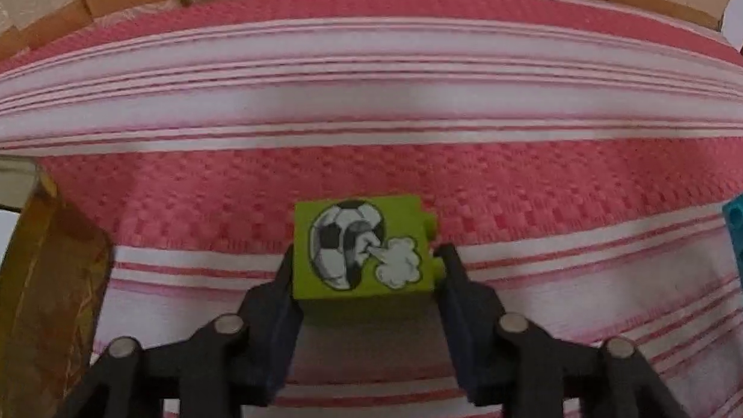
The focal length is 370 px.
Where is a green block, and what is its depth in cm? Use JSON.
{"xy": [363, 249], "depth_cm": 10.1}
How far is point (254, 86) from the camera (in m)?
0.192
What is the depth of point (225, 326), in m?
0.075
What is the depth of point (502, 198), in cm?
14.9
